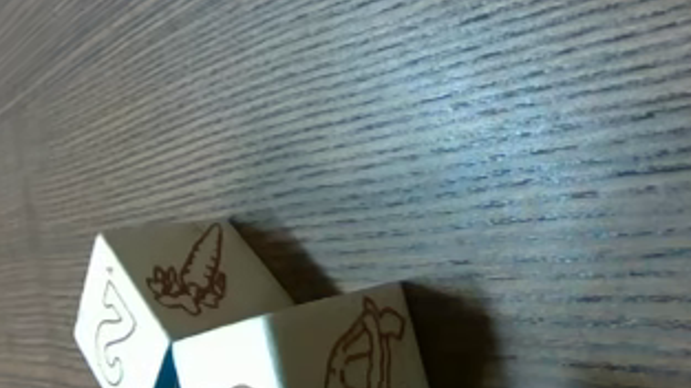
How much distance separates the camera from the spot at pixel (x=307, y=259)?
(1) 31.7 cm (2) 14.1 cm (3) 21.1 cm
2
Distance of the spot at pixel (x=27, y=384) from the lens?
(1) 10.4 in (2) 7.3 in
1
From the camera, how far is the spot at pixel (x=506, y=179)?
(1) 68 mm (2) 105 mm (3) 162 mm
2
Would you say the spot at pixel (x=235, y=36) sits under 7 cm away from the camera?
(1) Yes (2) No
2
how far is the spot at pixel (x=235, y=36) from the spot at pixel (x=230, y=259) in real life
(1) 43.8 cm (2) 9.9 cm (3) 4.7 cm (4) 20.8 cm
3
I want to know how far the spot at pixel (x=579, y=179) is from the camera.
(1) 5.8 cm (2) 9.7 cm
2
